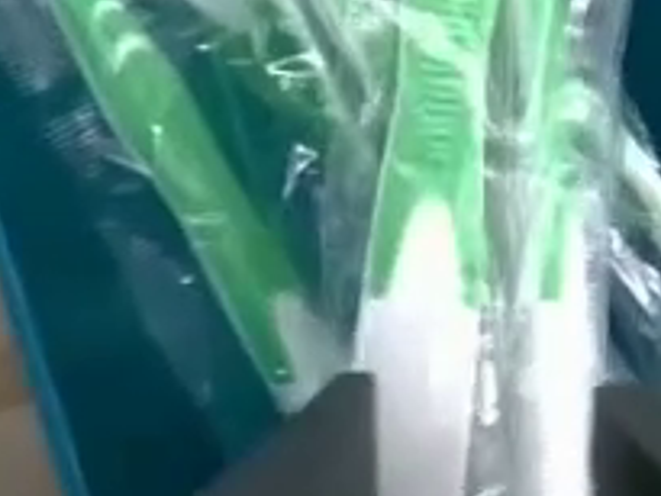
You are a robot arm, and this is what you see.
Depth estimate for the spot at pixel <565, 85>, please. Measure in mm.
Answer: 132mm
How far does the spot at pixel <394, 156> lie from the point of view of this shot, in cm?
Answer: 12.6cm
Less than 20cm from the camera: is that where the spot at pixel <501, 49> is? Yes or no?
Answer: yes
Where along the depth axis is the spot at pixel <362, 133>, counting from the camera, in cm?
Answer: 12.9cm
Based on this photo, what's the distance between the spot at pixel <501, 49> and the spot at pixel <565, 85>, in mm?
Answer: 10mm
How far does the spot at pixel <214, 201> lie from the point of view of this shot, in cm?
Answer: 13.7cm
